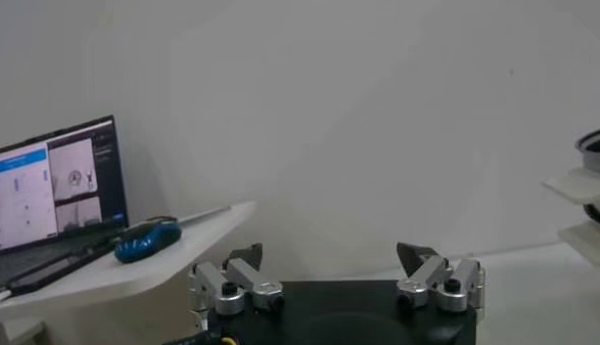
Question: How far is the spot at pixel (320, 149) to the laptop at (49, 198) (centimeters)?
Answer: Roughly 58.8 cm

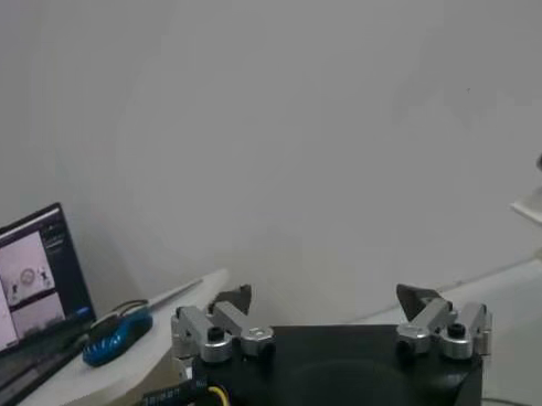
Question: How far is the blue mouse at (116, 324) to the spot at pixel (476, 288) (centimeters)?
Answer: Roughly 56.6 cm

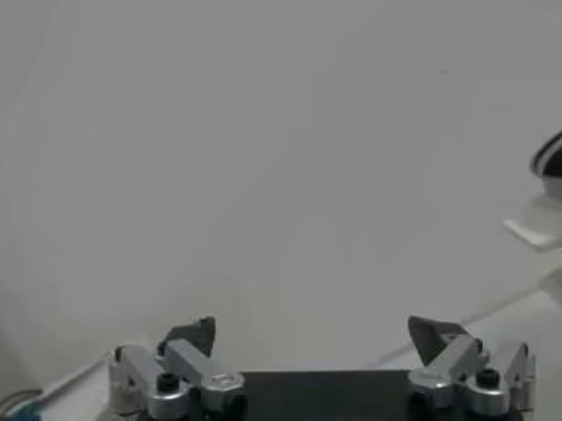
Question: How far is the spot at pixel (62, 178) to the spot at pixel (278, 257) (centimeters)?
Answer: Roughly 33.6 cm

